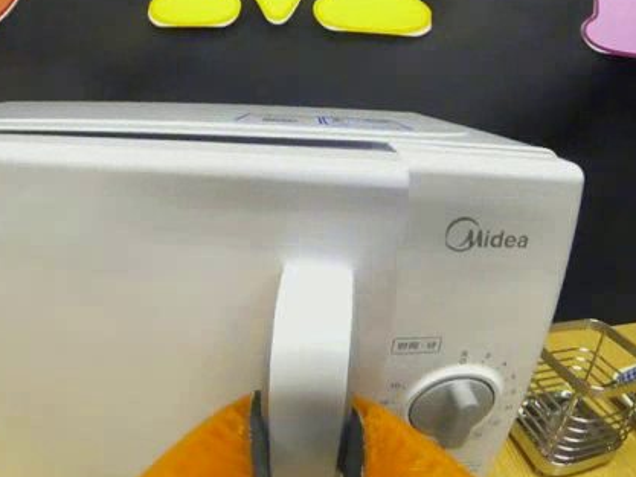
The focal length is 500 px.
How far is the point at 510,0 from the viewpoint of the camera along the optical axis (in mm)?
496

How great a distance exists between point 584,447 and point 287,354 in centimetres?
27.6

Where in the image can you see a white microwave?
(476, 246)

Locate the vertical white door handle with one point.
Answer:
[311, 337]

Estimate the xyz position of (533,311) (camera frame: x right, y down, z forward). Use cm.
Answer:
(7.7, 3.2, 16.3)

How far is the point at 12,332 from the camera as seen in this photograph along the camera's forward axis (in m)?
0.149

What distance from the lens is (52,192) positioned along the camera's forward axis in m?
0.132

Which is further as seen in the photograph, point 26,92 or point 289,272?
point 26,92

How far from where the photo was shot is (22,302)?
0.144 metres

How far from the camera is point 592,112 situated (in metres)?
0.530

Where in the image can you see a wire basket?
(575, 398)

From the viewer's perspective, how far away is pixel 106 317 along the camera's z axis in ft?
0.475

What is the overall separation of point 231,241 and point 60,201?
0.181 feet

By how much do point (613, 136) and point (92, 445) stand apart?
65.0 centimetres

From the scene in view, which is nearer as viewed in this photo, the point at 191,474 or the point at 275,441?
the point at 191,474

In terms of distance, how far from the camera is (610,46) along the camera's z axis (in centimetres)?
50.5

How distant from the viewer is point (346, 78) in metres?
0.524

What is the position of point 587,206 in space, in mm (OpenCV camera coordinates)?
(349, -39, 561)

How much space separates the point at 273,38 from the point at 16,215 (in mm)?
455

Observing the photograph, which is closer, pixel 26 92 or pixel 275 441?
pixel 275 441
